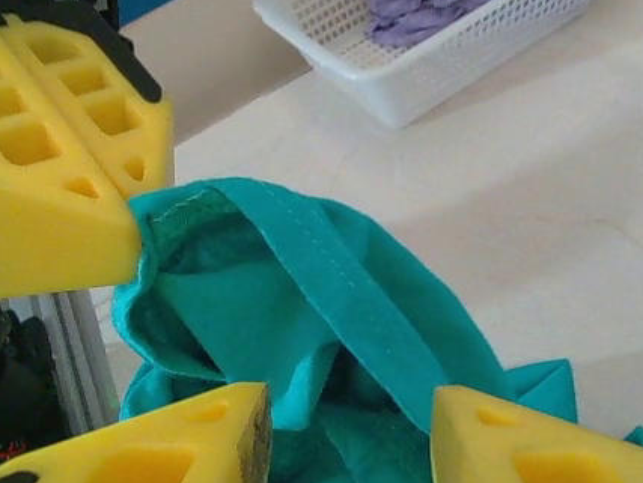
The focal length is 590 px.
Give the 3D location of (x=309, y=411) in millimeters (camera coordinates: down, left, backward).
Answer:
(36, 2, -128)

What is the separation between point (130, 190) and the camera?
0.119 metres

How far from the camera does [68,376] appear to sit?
1.738ft

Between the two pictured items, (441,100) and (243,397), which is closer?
(243,397)

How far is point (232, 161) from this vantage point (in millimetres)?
654

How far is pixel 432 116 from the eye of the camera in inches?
23.72

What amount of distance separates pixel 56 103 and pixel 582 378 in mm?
377

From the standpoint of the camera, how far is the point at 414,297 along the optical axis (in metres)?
0.145

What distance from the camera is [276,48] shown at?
773 millimetres

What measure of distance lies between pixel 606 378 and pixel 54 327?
0.474 meters

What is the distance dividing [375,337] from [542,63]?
57.6 centimetres

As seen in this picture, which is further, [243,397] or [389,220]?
[389,220]

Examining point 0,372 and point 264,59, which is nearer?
point 0,372

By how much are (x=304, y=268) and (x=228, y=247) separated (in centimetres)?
2.0

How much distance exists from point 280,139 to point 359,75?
0.164 m

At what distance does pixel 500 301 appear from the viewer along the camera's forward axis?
1.475 ft

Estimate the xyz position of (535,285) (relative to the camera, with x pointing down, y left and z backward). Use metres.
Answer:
(0.033, -0.164, -0.450)

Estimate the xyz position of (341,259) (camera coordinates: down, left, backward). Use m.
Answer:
(0.003, -0.004, -0.119)

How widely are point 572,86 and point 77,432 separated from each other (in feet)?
1.797

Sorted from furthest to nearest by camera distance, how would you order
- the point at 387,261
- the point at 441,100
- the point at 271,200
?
the point at 441,100 → the point at 387,261 → the point at 271,200

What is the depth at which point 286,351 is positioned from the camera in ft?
0.421

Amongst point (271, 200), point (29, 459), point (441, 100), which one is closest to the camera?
point (29, 459)

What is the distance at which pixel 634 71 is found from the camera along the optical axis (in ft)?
1.829
